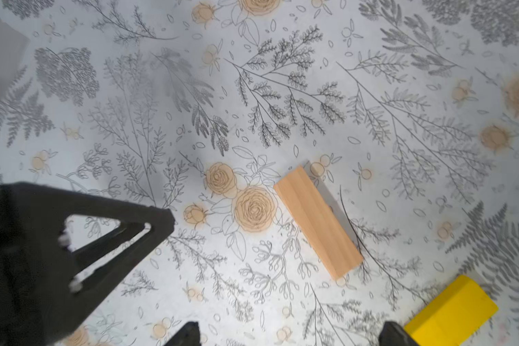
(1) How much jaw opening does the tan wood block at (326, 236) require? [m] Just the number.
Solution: 0.028
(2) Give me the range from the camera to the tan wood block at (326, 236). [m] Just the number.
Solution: 0.189
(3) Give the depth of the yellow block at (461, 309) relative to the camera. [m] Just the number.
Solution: 0.179
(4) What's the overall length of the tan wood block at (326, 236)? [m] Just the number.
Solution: 0.089
